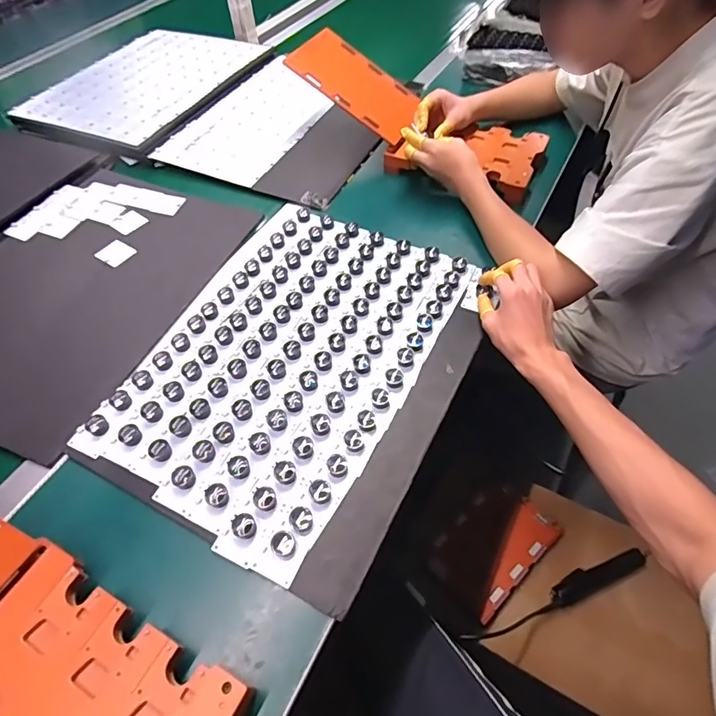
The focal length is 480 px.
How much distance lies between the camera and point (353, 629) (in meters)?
0.777

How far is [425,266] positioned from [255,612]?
472 mm

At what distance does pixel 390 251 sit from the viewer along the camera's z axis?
708 millimetres

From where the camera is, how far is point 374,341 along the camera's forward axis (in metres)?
0.597

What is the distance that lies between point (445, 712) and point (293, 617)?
0.866 ft

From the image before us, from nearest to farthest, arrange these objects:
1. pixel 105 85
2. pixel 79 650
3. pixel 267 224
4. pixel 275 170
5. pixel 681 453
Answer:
1. pixel 79 650
2. pixel 267 224
3. pixel 275 170
4. pixel 105 85
5. pixel 681 453

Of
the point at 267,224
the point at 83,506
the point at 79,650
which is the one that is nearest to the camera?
the point at 79,650

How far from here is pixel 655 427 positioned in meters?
1.314

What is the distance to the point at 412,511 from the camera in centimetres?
94.0

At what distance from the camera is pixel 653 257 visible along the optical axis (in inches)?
22.07

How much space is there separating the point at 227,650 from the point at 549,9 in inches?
29.27

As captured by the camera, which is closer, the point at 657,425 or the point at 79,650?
the point at 79,650

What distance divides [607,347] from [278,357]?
54.9 centimetres

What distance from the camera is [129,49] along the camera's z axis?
3.535 ft

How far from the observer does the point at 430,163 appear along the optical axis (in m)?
0.726

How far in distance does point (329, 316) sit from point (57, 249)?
445mm

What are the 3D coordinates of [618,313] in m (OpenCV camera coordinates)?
(0.415, -0.071, 0.759)

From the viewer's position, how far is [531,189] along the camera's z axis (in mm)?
794

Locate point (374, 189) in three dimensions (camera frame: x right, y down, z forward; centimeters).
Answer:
(2.9, -29.5, 83.5)

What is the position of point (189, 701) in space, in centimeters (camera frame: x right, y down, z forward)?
(-13.3, 27.0, 37.5)

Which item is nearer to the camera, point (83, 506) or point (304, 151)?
point (83, 506)

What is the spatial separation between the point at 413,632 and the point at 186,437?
0.524 meters

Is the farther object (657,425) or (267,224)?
(657,425)
